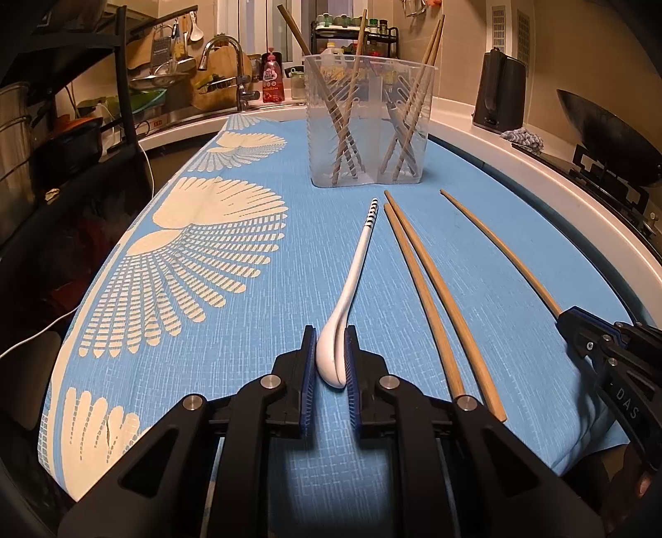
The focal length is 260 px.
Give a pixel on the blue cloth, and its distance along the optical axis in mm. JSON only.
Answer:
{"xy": [256, 290], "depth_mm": 160}

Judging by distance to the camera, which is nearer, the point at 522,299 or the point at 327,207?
the point at 522,299

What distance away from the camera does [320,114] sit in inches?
9.21

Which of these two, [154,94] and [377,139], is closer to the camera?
[377,139]

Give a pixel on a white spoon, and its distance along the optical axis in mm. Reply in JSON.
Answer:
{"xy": [351, 286], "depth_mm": 156}

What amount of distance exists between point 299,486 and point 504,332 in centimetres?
14.0

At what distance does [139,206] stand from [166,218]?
64.7 cm

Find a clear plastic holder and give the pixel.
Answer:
(368,123)

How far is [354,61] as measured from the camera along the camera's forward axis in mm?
196

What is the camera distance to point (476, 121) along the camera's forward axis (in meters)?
0.55

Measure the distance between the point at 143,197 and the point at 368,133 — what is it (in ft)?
2.46

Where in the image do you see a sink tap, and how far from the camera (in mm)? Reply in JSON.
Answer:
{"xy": [240, 72], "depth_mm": 794}

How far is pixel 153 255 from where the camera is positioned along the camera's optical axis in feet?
0.58

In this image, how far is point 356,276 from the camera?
0.16 meters

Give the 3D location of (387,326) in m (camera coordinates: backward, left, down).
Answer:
(-0.137, -0.031, 0.032)

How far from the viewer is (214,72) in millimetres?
750

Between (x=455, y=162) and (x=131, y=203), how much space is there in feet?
2.99

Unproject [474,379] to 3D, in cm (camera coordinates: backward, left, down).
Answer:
(-10.7, -7.3, 5.6)

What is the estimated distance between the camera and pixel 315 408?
4.03 inches

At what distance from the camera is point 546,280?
0.16m

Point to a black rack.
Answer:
(125, 82)

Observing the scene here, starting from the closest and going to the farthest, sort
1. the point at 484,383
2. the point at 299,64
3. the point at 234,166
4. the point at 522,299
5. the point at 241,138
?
the point at 484,383, the point at 522,299, the point at 234,166, the point at 241,138, the point at 299,64
